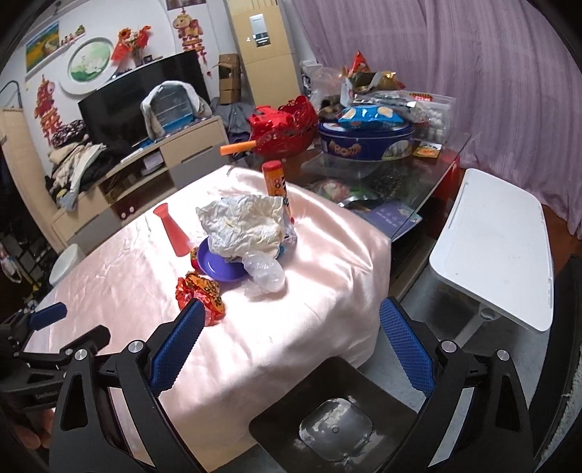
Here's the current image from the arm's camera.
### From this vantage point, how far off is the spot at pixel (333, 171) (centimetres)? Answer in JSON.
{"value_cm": 48.2}

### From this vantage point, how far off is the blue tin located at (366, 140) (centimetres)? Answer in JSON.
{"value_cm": 43.5}

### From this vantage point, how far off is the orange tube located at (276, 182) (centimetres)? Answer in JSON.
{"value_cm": 29.5}

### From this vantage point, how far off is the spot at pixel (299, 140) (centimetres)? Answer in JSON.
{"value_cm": 51.0}

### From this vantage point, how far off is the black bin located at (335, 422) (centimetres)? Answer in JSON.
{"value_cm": 23.8}

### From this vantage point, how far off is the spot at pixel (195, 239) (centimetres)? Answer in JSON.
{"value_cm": 36.4}

